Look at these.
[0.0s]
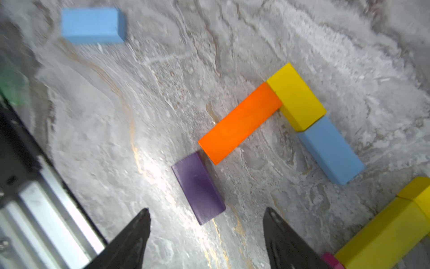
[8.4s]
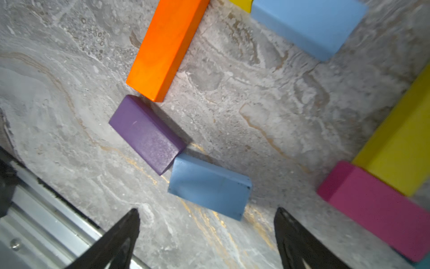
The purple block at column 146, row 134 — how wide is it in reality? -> About 0.03 meters across.
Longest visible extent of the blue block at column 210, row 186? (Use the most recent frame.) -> It measures roughly 0.06 meters.
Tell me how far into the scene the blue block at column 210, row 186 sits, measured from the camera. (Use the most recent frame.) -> Looks like 0.11 meters.
